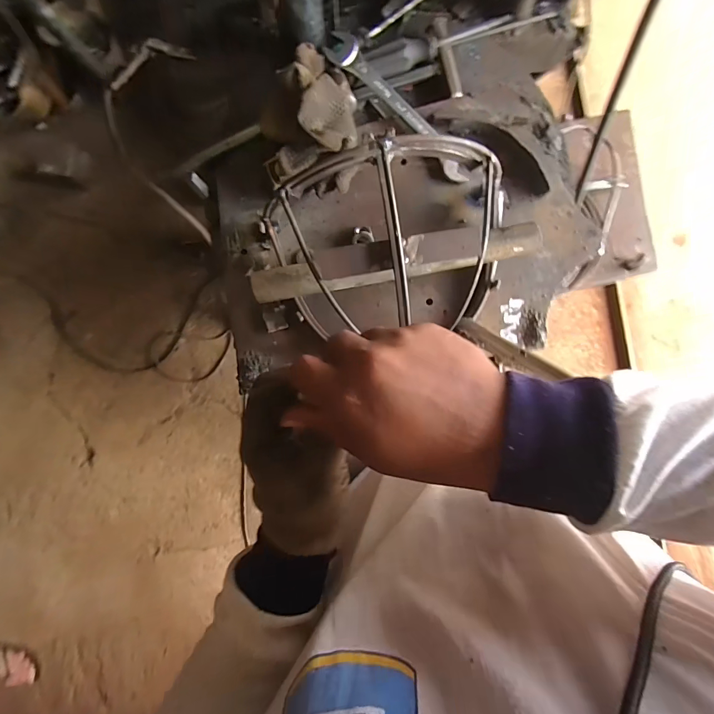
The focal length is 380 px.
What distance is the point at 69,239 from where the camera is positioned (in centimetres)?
113.3

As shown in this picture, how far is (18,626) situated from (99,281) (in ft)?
3.508

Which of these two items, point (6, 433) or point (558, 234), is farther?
point (6, 433)

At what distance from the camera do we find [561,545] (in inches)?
8.87

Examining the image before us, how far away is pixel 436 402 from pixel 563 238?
1.109ft

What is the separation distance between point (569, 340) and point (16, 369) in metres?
1.718

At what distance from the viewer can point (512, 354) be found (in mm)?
321

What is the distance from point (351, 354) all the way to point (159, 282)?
1181 mm

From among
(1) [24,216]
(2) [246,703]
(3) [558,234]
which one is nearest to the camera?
(2) [246,703]

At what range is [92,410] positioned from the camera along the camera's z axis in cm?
117.9

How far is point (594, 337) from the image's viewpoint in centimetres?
120.2

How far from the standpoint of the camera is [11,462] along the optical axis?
116.1 cm

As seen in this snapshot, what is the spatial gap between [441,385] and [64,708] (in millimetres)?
1690

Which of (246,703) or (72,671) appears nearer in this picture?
(246,703)

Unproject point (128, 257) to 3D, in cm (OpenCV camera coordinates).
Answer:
(-70.7, -30.9, 116.7)

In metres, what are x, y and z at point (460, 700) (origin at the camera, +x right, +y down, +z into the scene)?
(0.046, 0.152, 0.166)

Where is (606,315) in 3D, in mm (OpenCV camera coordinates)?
(789, -133, 1191)

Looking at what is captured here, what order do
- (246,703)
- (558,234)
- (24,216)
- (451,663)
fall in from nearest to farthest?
(451,663) → (246,703) → (558,234) → (24,216)

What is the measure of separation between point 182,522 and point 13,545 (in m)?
0.476

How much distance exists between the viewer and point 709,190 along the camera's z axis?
43.49 inches

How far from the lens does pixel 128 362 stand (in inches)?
46.58

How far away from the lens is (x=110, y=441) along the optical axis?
119.8 cm

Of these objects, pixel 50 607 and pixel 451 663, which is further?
pixel 50 607
